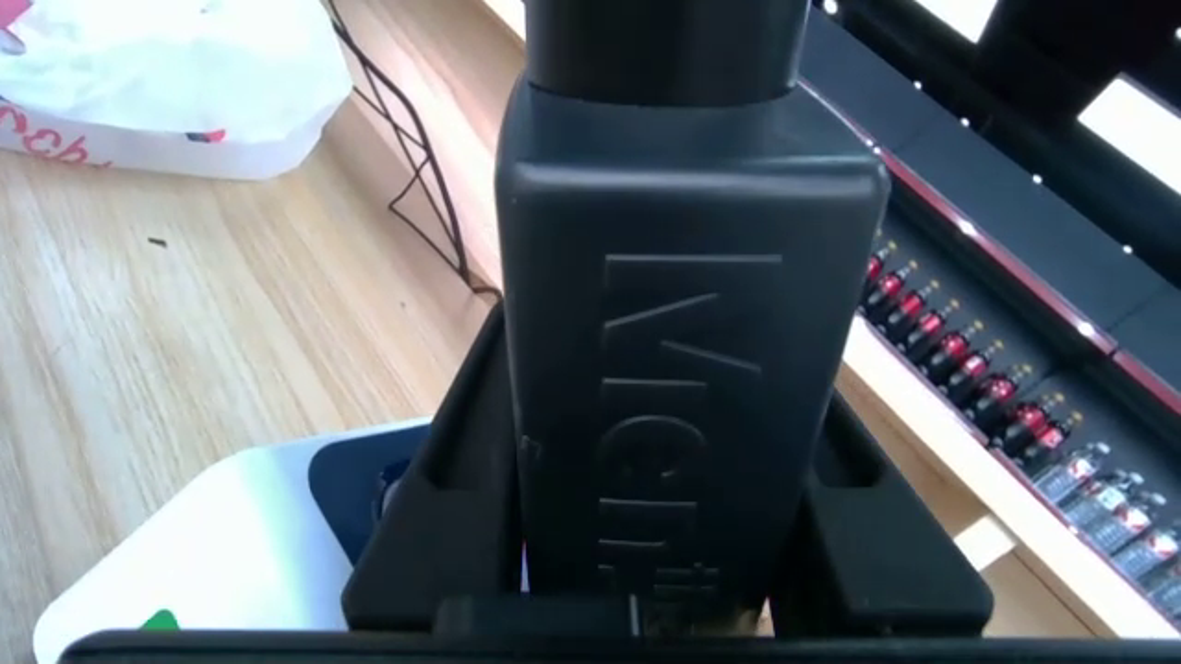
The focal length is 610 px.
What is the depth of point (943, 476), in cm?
32.0
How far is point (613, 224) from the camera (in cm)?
5.6
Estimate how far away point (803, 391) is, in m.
0.066
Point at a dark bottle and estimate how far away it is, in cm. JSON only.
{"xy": [1026, 425], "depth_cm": 161.2}
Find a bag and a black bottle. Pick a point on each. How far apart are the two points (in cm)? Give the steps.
Bag: pixel (174, 85), depth ≈ 21.2 cm
Black bottle: pixel (694, 190), depth ≈ 5.4 cm
Gap in the image plane ≈ 17.2 cm
Depth gap = 21.2 − 5.4 = 15.8 cm
Distance = √(gap in the image plane² + depth gap²) = √(17.2² + 15.8²) = 23.4 cm
